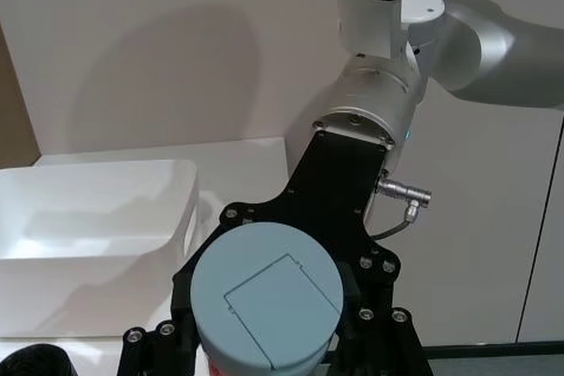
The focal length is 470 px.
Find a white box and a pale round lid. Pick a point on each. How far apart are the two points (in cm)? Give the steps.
White box: at (51, 246), depth: about 64.6 cm
Pale round lid: at (267, 285), depth: about 15.8 cm
Gap across the image: about 29.6 cm
Depth gap = 64.6 - 15.8 = 48.8 cm
Straight-line distance = sqrt(gap across the image^2 + depth gap^2) = sqrt(29.6^2 + 48.8^2) = 57.1 cm
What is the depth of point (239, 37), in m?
0.842
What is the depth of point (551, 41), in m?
0.359
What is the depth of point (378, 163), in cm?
25.5
